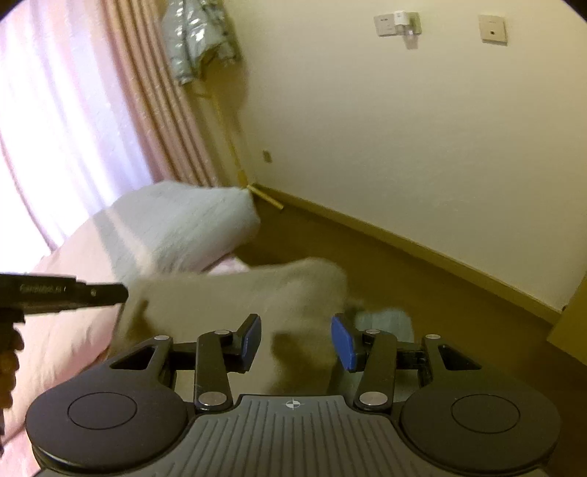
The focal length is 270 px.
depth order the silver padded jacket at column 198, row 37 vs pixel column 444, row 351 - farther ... silver padded jacket at column 198, row 37
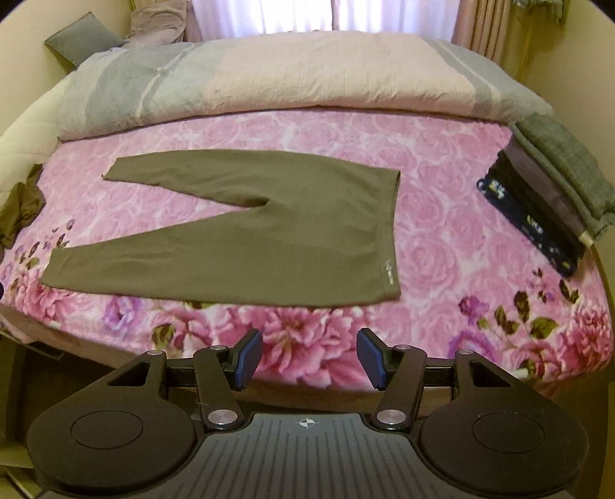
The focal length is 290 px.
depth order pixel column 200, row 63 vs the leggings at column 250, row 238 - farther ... pixel column 200, row 63
